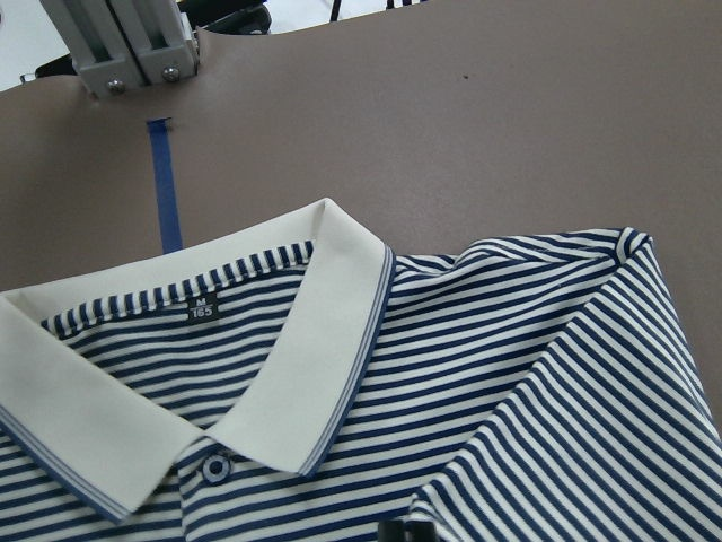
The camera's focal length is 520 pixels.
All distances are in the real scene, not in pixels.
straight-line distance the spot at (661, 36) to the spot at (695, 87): 4.7 centimetres
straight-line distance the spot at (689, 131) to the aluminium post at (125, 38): 32.1 centimetres
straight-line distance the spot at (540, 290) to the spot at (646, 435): 7.2 centimetres
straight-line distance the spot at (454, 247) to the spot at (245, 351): 11.3 centimetres
